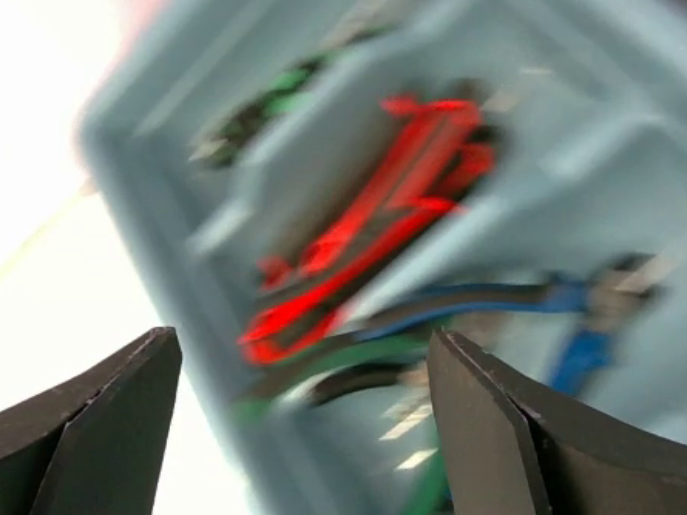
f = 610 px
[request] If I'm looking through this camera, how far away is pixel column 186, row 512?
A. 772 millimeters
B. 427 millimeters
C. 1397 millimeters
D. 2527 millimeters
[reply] B
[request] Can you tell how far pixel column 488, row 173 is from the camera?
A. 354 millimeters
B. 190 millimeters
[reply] A
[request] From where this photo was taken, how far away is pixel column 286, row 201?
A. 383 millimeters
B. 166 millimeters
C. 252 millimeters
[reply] A
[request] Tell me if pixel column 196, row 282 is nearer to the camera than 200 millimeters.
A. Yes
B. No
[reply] B
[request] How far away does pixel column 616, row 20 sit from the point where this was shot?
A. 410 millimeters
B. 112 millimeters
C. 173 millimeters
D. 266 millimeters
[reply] D
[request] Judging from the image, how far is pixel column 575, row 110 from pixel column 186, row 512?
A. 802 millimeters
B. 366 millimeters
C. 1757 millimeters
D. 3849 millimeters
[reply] B
